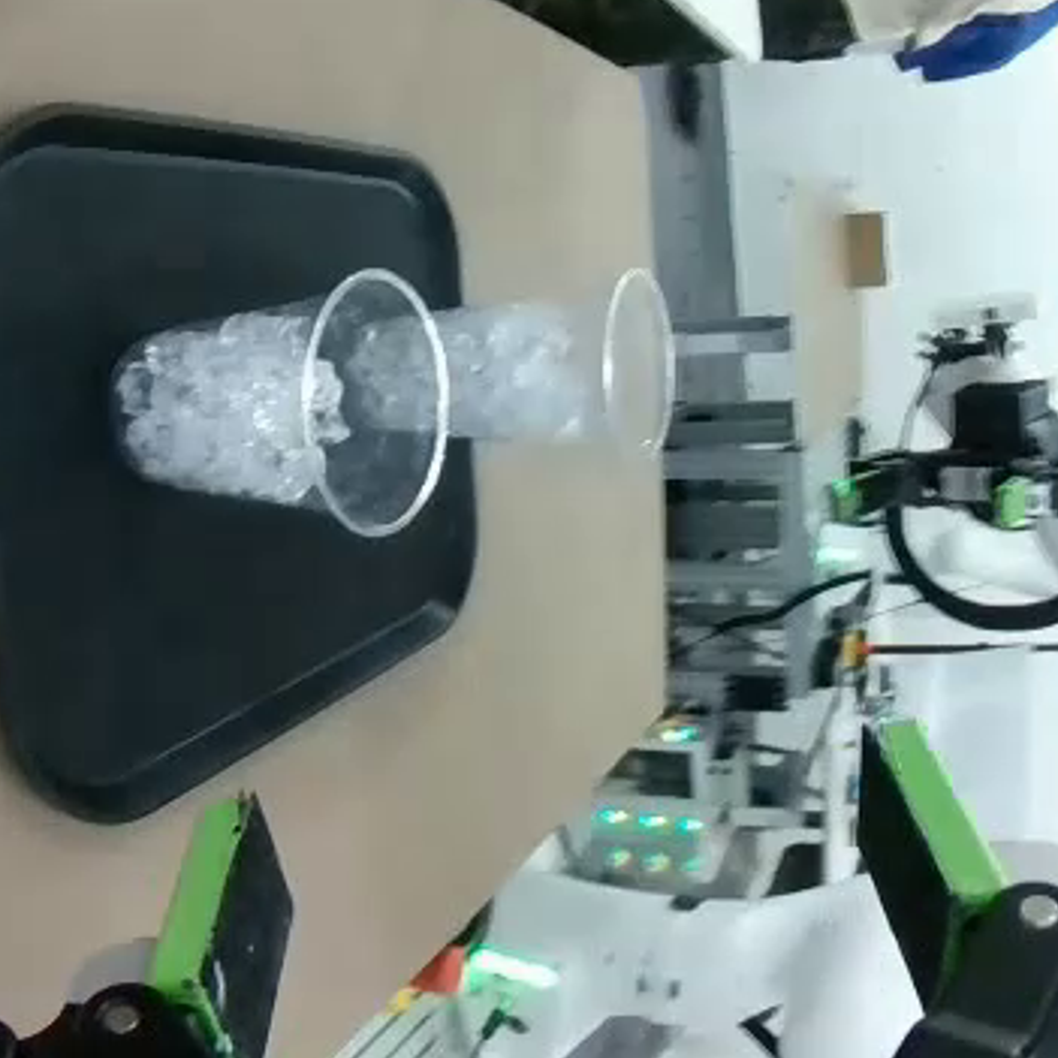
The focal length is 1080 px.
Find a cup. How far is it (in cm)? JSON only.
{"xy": [251, 405], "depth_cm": 35.6}
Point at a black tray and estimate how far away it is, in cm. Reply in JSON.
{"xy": [164, 625], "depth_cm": 42.2}
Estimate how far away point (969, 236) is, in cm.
348.5
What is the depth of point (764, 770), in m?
3.310
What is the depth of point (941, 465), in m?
0.649
